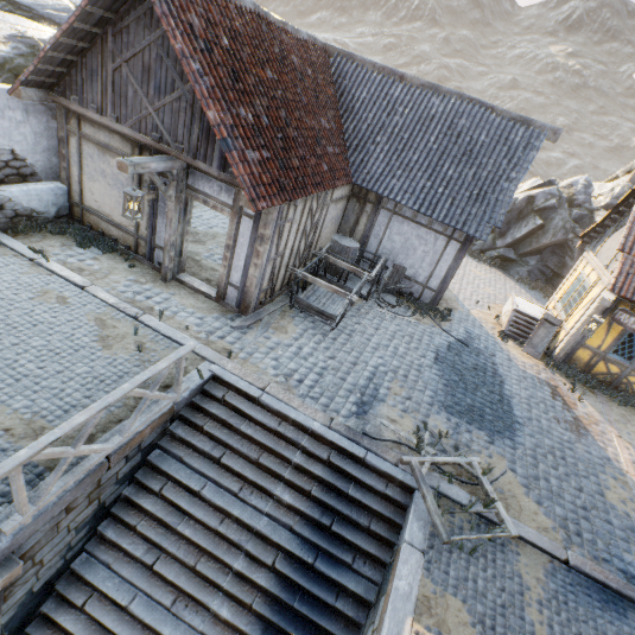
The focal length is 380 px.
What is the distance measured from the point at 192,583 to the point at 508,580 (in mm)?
4988

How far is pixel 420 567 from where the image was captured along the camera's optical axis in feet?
18.0

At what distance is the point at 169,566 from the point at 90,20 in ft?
31.6

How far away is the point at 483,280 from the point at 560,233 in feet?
16.5

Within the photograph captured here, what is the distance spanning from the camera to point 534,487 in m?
7.46

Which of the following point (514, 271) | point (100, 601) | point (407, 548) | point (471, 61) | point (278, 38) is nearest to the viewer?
point (407, 548)

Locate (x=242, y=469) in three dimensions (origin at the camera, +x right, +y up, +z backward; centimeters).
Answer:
(-133, -272, -678)

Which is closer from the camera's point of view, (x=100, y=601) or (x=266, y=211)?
(x=100, y=601)

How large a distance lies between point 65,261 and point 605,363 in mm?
15374

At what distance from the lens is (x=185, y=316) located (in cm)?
869

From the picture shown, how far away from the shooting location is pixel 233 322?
9.02m

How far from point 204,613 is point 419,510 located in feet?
12.4

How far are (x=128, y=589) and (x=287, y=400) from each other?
387 cm

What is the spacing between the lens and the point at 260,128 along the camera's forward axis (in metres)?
7.76

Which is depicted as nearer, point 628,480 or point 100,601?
point 100,601

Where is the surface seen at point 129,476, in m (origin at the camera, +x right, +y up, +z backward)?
(-3.21, -2.73, -6.59)

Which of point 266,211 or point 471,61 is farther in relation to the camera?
point 471,61

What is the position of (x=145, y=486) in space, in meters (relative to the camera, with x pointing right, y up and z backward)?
(-3.01, -2.96, -6.72)

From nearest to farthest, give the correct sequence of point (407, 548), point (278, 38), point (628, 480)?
1. point (407, 548)
2. point (628, 480)
3. point (278, 38)

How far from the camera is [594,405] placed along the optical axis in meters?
10.8

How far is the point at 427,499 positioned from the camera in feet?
20.6

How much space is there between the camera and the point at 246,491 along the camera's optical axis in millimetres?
6656

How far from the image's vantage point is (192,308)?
9019 mm
